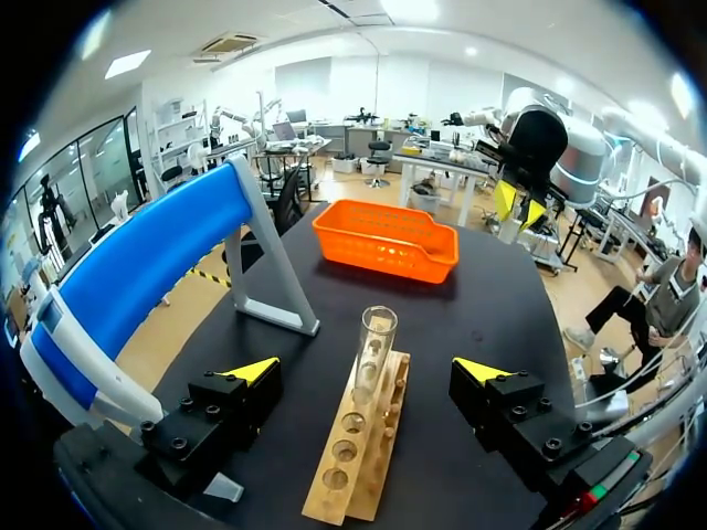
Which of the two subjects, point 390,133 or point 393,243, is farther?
point 390,133

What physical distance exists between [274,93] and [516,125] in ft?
22.18

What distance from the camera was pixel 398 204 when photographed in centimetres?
261.6

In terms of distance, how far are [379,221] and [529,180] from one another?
37.9cm

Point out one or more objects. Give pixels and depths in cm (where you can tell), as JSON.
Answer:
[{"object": "wooden rack", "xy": [354, 463], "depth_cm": 15.6}, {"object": "test tube", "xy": [377, 336], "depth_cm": 13.3}, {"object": "blue stand", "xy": [144, 266]}]

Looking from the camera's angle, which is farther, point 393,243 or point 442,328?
point 393,243

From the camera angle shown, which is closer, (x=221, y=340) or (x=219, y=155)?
(x=221, y=340)

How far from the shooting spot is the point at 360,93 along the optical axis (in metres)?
3.95

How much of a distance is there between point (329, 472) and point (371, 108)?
5.48 metres

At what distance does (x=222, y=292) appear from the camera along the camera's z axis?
148.2cm

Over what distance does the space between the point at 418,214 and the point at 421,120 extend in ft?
12.12

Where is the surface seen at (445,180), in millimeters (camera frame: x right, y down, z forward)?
(1226, -1436, 3161)

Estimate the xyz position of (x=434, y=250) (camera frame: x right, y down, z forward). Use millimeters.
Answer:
(171, -63, 549)

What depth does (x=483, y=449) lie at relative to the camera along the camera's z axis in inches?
8.51

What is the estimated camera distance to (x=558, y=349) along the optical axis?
1.076ft

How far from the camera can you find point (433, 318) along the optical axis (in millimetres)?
395

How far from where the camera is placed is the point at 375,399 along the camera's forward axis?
0.21m

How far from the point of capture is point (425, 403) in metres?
0.28
